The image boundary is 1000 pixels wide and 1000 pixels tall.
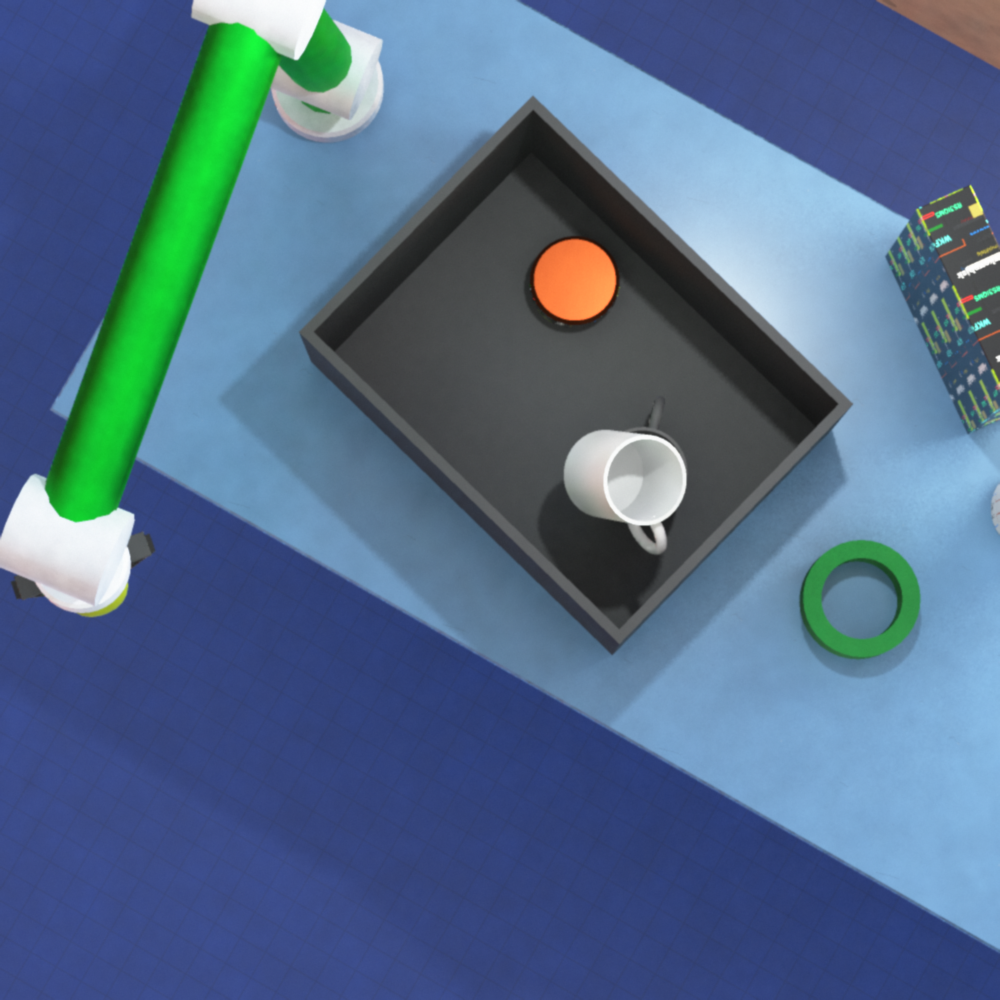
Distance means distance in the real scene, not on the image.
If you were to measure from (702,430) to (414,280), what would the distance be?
309 millimetres

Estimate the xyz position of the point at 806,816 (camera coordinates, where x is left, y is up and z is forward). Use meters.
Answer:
(-0.289, -0.298, 3.576)

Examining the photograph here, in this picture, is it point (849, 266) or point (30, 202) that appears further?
point (30, 202)

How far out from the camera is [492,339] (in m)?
3.612

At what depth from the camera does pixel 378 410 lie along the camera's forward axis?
340.0 centimetres

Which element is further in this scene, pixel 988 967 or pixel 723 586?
pixel 988 967

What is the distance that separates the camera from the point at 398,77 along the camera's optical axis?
363.7 centimetres

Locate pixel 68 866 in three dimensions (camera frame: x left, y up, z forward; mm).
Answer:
(481, -409, 4232)

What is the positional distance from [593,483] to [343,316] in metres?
0.283

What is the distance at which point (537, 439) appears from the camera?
360.4cm

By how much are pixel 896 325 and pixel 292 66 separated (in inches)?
27.29

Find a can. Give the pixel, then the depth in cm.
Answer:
[574,282], 358.2 cm

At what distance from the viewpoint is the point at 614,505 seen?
348.2 centimetres

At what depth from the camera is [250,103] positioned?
2982 millimetres

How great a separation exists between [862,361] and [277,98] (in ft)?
2.001

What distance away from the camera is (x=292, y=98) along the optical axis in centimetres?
360.0

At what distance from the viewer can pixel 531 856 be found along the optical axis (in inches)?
166.63

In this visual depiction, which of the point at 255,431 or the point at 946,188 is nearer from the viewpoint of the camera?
the point at 255,431
